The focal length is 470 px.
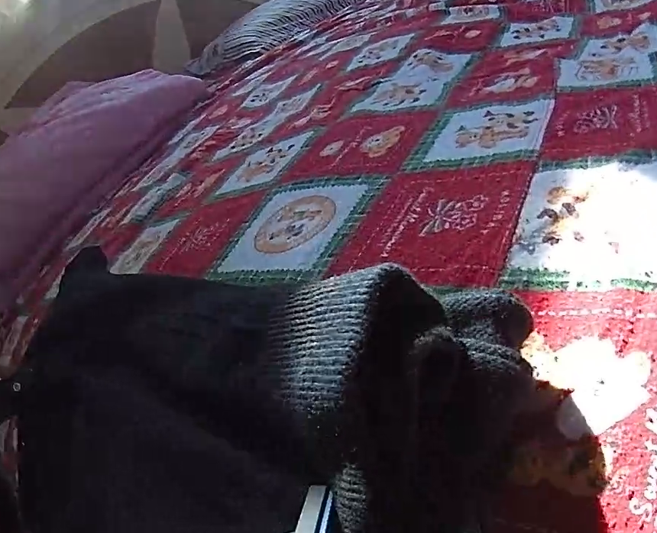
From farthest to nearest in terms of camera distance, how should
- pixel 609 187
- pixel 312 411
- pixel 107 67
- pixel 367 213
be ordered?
pixel 107 67
pixel 367 213
pixel 609 187
pixel 312 411

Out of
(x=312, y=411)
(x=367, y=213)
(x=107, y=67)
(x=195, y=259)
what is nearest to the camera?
(x=312, y=411)

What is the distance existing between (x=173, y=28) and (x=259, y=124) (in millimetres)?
1022

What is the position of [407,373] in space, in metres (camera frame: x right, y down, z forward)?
(0.018, 0.024, 0.103)

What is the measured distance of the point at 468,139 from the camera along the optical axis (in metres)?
0.282

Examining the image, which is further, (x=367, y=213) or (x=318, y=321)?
(x=367, y=213)

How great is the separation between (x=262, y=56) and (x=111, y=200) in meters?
0.597

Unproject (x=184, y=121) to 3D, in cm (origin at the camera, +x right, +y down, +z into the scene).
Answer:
(-27.7, -29.0, 85.1)

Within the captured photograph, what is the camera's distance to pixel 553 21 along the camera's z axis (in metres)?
0.428

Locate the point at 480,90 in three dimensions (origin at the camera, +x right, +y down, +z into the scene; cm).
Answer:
(11.3, -14.5, 34.3)

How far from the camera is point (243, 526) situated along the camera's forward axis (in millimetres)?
119

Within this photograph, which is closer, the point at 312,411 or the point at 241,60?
the point at 312,411

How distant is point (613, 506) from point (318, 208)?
0.749 feet

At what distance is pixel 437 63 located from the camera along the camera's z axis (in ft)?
1.403

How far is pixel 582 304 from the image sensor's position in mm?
149

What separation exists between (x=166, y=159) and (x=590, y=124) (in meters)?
0.589

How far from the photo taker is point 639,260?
148mm

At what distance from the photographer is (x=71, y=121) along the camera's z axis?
0.733 m

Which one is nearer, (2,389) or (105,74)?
(2,389)

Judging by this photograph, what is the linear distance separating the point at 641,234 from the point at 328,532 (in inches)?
6.22

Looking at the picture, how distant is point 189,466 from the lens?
136 millimetres

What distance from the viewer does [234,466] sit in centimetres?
13.2

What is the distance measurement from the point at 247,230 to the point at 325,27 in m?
0.837
